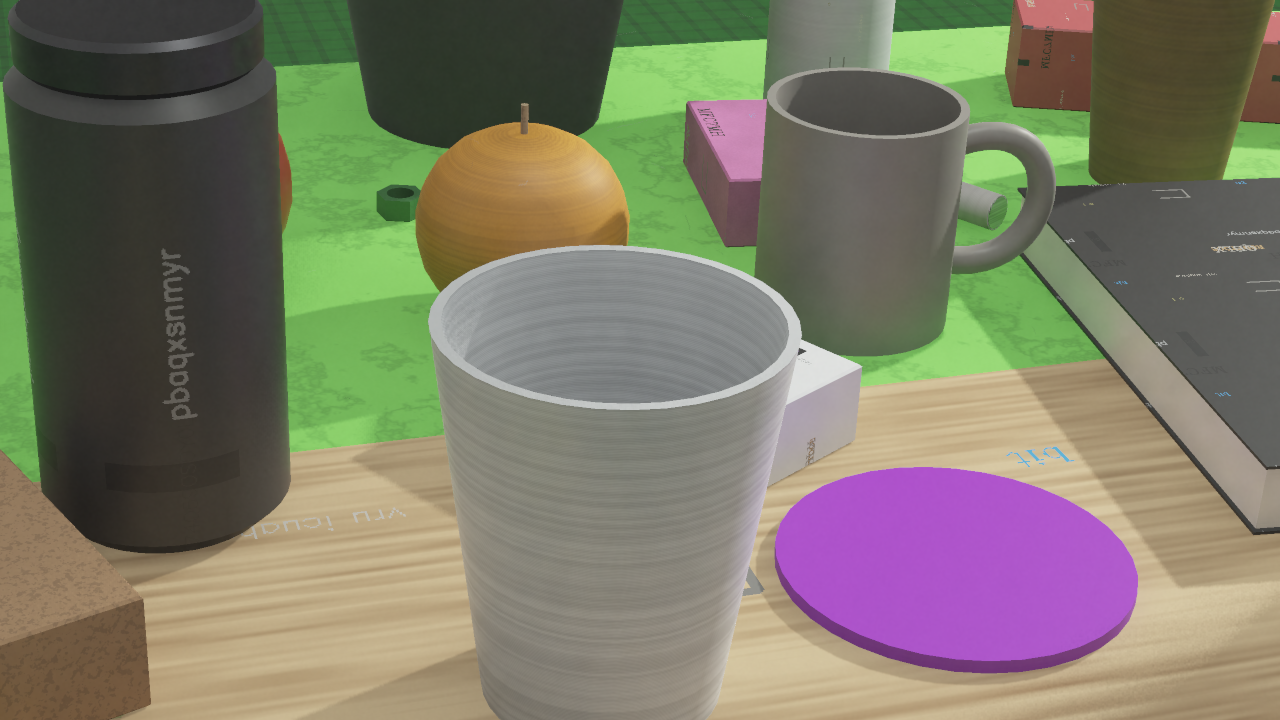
<question>Report the depth value at the coaster at 956,570. Answer in cm.</question>
<answer>It's about 62.0 cm away.</answer>
<question>I want to know how far the spot at 762,544 is from the mug at 879,204. Answer in cm.</question>
<answer>Close to 14.3 cm.</answer>
<question>How far off is the mug at 879,204 from whoever took this picture (cm)?</question>
<answer>The mug at 879,204 sits about 72.2 cm away.</answer>
